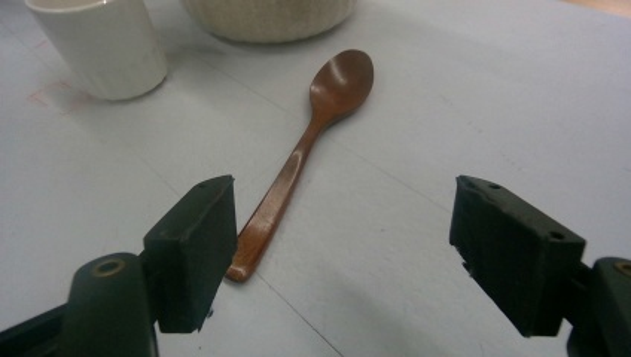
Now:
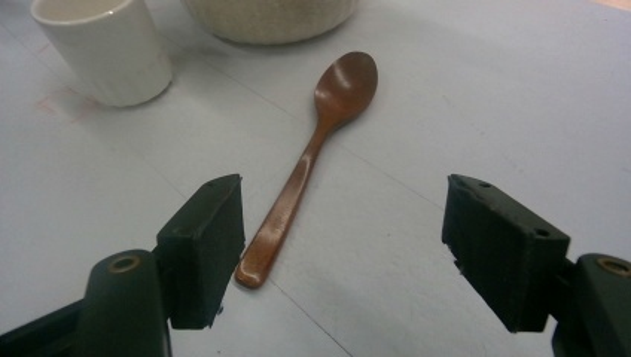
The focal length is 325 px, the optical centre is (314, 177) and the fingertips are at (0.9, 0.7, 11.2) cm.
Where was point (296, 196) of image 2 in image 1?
[287, 189]
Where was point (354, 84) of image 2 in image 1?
[350, 80]
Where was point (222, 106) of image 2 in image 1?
[216, 101]
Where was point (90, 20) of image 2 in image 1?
[83, 8]
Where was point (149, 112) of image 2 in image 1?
[142, 106]
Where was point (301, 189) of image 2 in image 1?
[292, 183]
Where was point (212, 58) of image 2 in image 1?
[208, 56]
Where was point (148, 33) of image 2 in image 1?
[142, 25]
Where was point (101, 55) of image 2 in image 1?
[94, 45]
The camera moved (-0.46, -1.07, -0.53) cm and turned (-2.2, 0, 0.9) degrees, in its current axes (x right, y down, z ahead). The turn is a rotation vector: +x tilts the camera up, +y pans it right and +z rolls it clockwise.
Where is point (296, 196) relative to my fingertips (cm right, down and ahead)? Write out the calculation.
In image 1: (287, 189)
Lens distortion: small
With the camera's turn undone = (287, 189) rotated by (2.2, 0, -0.9) degrees = (287, 177)
Disparity in y = 177 - 196 = -19 px
Pixels from centre = 177 - 177 = 0 px
Depth = (focal length · move down - pixels from centre · move ahead) / disparity = (325 · (-1.07) - 0 · (-0.53)) / (-19) = (-347.75 - 0) / (-19) = -347.75 / (-19) = 18.3 cm
Right of the camera = (x - centre x) · depth / focal length = (296 - 314) · 18.3 / 325 = -1.0 cm
Down from the camera = (y - centre y) · depth / focal length = (196 - 177) · 18.3 / 325 = 1.1 cm
From the fingertips = (right, down, depth) - fingertips = (-1.0, 1.1, 18.3) - (0.9, 0.7, 11.2) = (-1.9, 0.4, 7.1) cm
Is that point where the fingertips would close? no
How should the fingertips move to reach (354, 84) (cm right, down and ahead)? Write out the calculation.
In image 1: (350, 80)
Lens distortion: small
With the camera's turn undone = (350, 80) rotated by (2.2, 0, -0.9) degrees = (349, 66)
Disparity in y = 66 - 84 = -18 px
Pixels from centre = 66 - 177 = -111 px
Depth = (focal length · move down - pixels from centre · move ahead) / disparity = (325 · (-1.07) - (-111) · (-0.53)) / (-18) = (-347.75 - 58.83) / (-18) = -406.58 / (-18) = 22.6 cm
Right of the camera = (x - centre x) · depth / focal length = (354 - 314) · 22.6 / 325 = 2.8 cm
Down from the camera = (y - centre y) · depth / focal length = (84 - 177) · 22.6 / 325 = -6.5 cm
From the fingertips = (right, down, depth) - fingertips = (2.8, -6.5, 22.6) - (0.9, 0.7, 11.2) = (1.9, -7.2, 11.4) cm
Is that point where the fingertips would close? no
